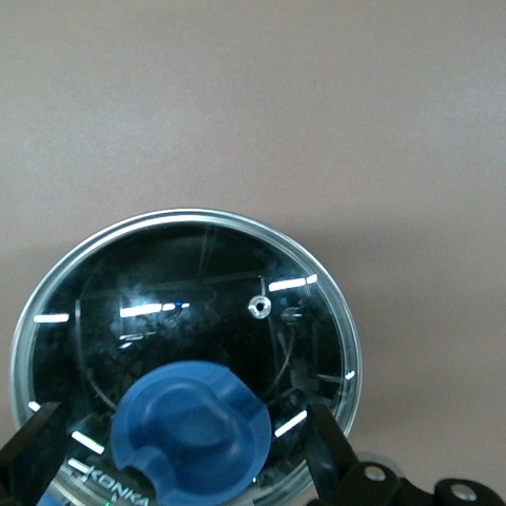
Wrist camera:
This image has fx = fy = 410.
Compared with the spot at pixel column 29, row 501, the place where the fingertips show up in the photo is higher.
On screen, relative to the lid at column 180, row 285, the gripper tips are lower.
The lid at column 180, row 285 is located 59 mm from the end effector's fingertips.
